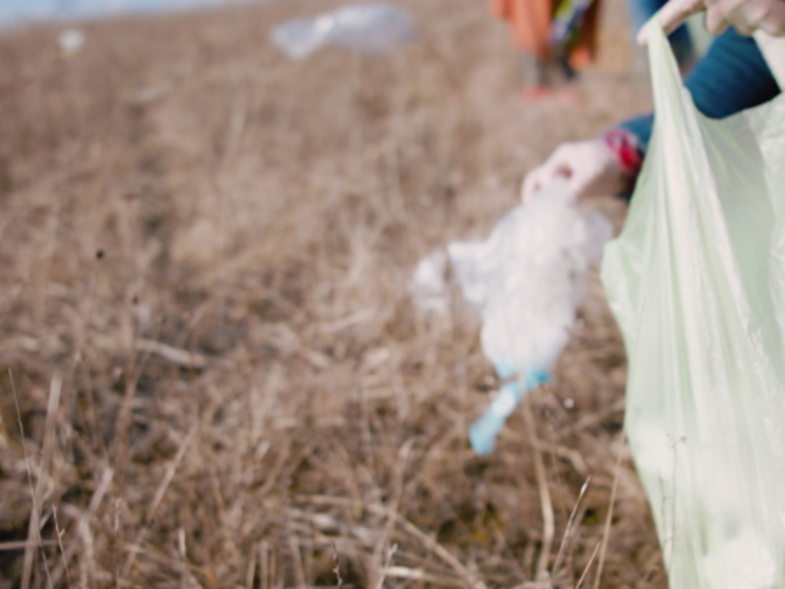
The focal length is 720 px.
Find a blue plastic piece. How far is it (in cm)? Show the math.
Pixel: (503, 410)
Endpoints: (473, 450), (536, 370)
Size in pixels = √((536 − 473)² + (450 − 370)²) = 102 px
Actual size ≈ 13.1 cm
Distance from the camera = focal length × actual size ÷ size in pixels = 720 × 13.1 ÷ 102 = 92.5 cm
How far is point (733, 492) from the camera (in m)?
0.634
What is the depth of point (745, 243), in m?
0.678
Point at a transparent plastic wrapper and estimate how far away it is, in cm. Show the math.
Pixel: (527, 291)
Endpoints: (482, 452), (559, 180)
Size in pixels = √((559 − 482)² + (452 − 180)²) = 283 px
Actual size ≈ 35.2 cm
Distance from the camera = focal length × actual size ÷ size in pixels = 720 × 35.2 ÷ 283 = 89.6 cm
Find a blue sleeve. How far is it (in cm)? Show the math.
Pixel: (721, 84)
Endpoints: (632, 133), (763, 58)
Size in pixels = √((763 − 632)² + (133 − 58)²) = 151 px
Actual size ≈ 16.9 cm
Distance from the camera = focal length × actual size ÷ size in pixels = 720 × 16.9 ÷ 151 = 80.6 cm
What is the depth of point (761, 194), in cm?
70.2
